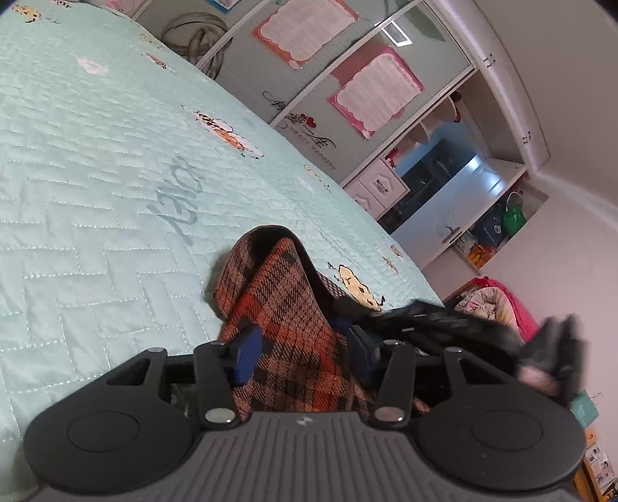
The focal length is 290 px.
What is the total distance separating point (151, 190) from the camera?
0.579 feet

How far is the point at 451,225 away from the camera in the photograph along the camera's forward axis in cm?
239.8

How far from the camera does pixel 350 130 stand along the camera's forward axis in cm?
184.0

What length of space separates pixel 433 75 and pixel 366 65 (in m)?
0.54

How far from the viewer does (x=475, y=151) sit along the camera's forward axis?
107.40 inches

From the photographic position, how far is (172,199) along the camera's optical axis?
0.625 ft

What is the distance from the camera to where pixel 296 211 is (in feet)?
1.32

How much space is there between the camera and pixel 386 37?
147.2 centimetres

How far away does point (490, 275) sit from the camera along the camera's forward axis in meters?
2.11

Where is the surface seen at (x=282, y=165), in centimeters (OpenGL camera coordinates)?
(-4.8, 21.2, -59.8)

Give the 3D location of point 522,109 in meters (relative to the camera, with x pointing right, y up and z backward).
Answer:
(1.975, 1.393, -1.753)

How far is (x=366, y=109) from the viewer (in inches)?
69.48

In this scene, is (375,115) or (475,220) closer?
(375,115)

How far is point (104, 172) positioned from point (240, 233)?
12.3cm

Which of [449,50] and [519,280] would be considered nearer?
[449,50]

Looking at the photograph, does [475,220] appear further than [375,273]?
Yes

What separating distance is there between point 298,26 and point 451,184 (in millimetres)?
2329

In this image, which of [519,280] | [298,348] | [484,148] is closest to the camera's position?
[298,348]

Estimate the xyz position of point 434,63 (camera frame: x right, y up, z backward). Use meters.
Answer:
(0.957, 1.472, -1.578)

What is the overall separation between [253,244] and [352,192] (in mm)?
2008

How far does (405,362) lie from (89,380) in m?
0.11

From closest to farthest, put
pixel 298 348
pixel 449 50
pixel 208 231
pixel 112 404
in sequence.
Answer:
pixel 112 404 → pixel 298 348 → pixel 208 231 → pixel 449 50

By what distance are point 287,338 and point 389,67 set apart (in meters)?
2.10
